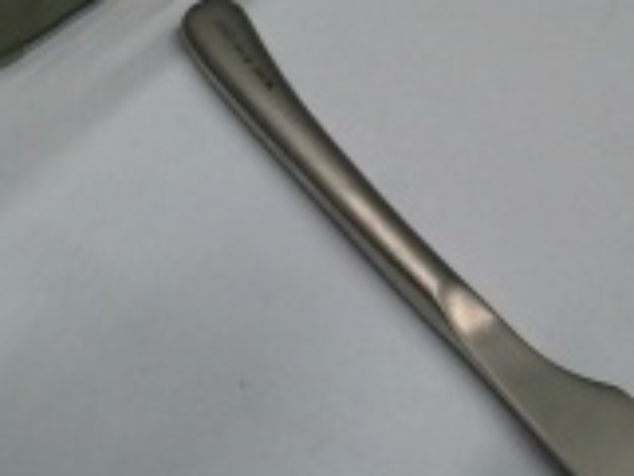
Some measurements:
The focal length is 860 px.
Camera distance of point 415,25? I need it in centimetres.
23.6 centimetres

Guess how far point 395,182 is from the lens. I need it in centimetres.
19.7 centimetres

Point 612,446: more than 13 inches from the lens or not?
Nope

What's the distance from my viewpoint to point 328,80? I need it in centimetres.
21.8 centimetres

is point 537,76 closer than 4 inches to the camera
Nope

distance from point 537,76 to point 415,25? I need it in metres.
0.036 metres

